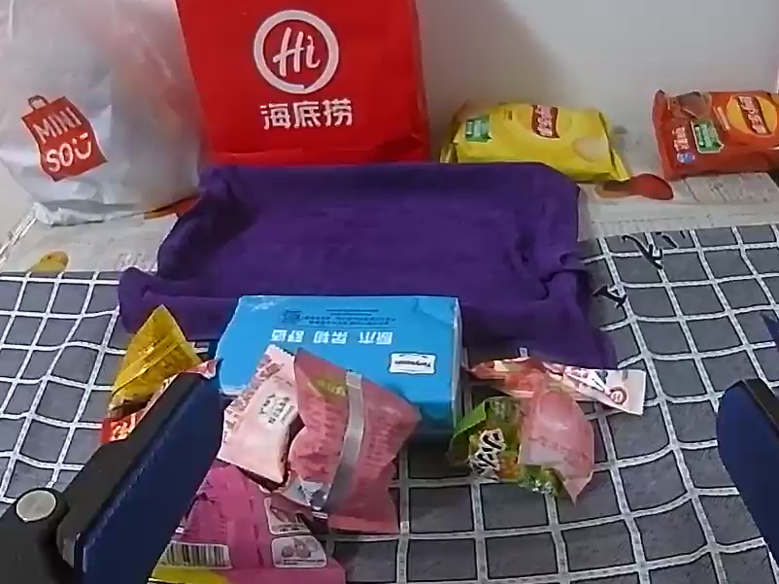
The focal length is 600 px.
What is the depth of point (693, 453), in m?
0.333
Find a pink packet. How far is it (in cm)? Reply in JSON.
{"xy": [240, 537], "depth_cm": 25.2}
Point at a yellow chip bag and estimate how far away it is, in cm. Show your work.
Position in the image: (568, 139)
Edge pixels: (452, 128), (614, 148)
Size in the image = sqrt((614 - 452)**2 + (148 - 128)**2) = 163 px
True size ~ 17.1 cm
Distance = focal length * true size / size in the image = 600 * 17.1 / 163 = 62.9 cm
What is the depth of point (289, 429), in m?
0.298
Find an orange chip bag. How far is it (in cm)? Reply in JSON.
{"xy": [703, 130], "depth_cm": 62.4}
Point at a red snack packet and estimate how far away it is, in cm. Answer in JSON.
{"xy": [353, 432], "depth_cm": 27.7}
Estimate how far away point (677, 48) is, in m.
0.674
